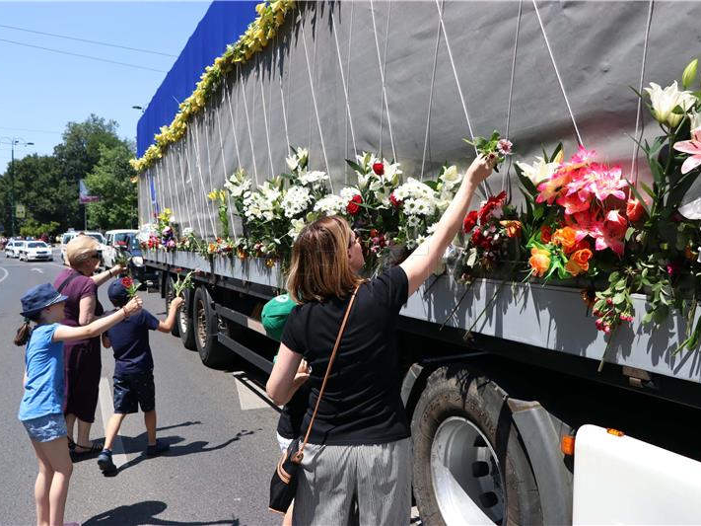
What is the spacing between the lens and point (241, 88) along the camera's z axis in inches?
227

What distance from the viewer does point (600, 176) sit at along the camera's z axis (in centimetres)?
199

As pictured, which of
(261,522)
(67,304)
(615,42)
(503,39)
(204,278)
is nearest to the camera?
(615,42)

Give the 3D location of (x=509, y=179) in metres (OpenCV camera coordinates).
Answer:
(0.67, -0.35, 2.53)

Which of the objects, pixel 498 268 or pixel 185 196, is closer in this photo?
pixel 498 268

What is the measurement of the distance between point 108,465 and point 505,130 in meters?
3.86

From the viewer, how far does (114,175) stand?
2087 inches

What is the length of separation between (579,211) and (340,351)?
958 millimetres

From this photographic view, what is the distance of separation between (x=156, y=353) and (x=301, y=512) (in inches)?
286

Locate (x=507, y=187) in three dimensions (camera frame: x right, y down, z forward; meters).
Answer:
(0.66, -0.32, 2.54)

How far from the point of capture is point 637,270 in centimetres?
191

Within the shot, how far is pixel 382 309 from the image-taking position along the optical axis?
84.8 inches

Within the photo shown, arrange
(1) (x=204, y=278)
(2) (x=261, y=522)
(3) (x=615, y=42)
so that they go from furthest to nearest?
1. (1) (x=204, y=278)
2. (2) (x=261, y=522)
3. (3) (x=615, y=42)

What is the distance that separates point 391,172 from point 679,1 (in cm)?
162

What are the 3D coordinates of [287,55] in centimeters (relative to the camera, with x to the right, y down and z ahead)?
(-49, -161, 462)

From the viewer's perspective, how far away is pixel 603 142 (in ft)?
6.83

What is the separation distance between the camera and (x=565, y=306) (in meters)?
2.17

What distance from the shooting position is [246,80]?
559 centimetres

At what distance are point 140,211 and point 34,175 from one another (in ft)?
246

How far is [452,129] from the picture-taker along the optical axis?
9.21 feet

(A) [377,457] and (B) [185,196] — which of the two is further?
(B) [185,196]

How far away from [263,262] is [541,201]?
3.33 meters

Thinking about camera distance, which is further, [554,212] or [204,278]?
[204,278]
